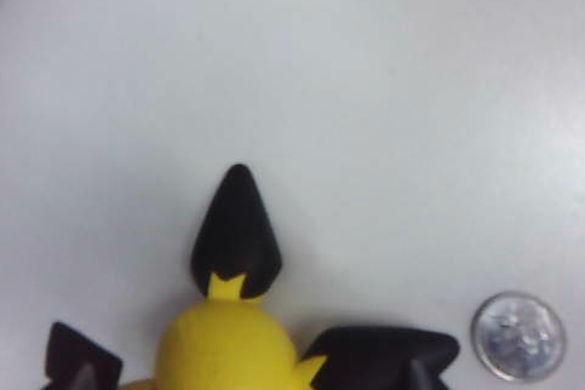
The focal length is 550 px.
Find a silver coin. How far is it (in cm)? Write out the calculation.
Position in the image: (521, 337)
Opposite edges: (494, 374), (542, 301)
Size in pixels = sqrt((542 - 494)^2 + (374 - 301)^2) = 87 px
Physical size ≈ 1.8 cm
Distance = focal length * physical size / size in pixels = 550 * 1.8 / 87 = 11.4 cm
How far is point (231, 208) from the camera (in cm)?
12.1
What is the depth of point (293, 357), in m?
0.111
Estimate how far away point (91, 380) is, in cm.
9.7
